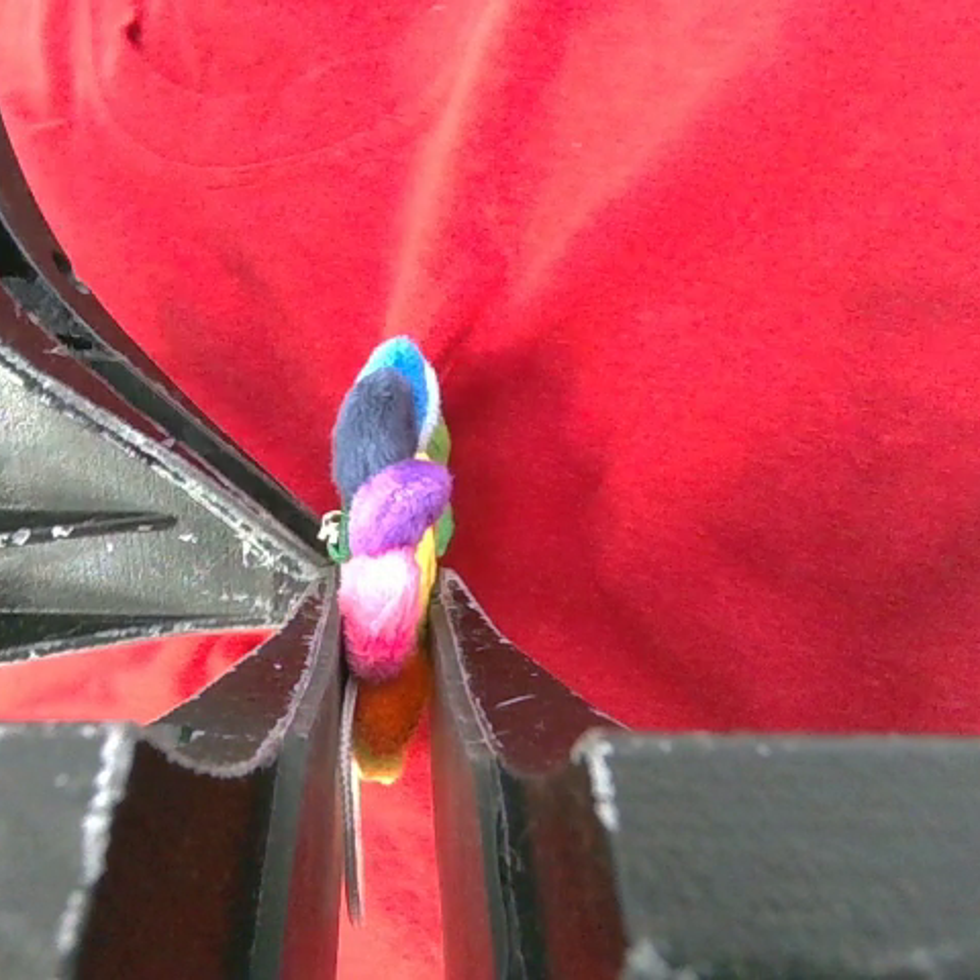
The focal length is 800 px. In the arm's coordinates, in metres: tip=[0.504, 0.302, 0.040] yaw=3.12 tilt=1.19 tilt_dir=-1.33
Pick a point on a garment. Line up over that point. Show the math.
Garment: at (705, 254)
Going straight down, the gripper lands at: (402, 588)
Offset right in the picture ~ 0.061 m
Offset up in the picture ~ 0.049 m
Picture right, in the arm's axes = (cos(yaw), sin(yaw)) = (cos(3.12), sin(3.12)) = (-1.000, 0.022)
Picture up, in the arm's axes = (-sin(yaw), cos(yaw)) = (-0.022, -1.000)
Move = offset right * picture right + offset up * picture up = 0.061 * (-1.000, 0.022) + 0.049 * (-0.022, -1.000) = (-0.062, -0.048) m
Target = tip + move = (0.504, 0.302) + (-0.062, -0.048) = (0.442, 0.254) m
Distance to move = sqrt((-0.062)**2 + (-0.048)**2) = 0.078 m
Lined up to begin with (within 0.02 m)? 0.078 >= 0.02, so no
